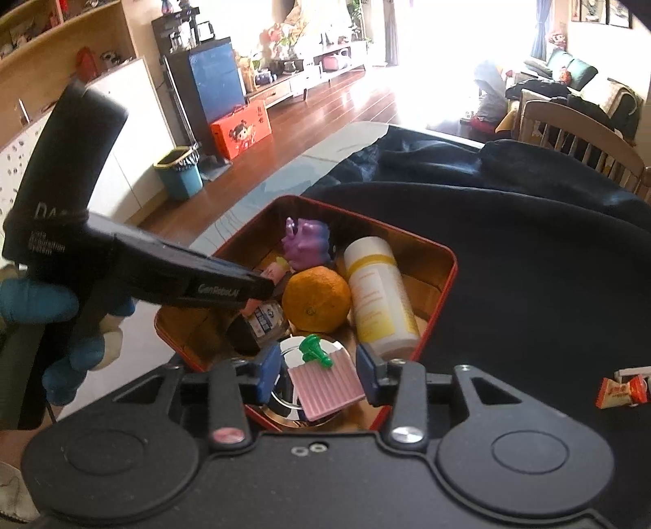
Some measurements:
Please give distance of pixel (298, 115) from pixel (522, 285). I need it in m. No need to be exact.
2.7 m
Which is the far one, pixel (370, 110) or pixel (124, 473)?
Pixel (370, 110)
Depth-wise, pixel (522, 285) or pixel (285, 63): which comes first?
Pixel (522, 285)
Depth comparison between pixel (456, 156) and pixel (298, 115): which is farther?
Pixel (298, 115)
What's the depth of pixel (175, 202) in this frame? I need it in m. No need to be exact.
1.8 m
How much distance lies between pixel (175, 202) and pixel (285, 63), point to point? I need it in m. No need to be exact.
1.8 m
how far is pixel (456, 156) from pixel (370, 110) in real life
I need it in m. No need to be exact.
2.5 m
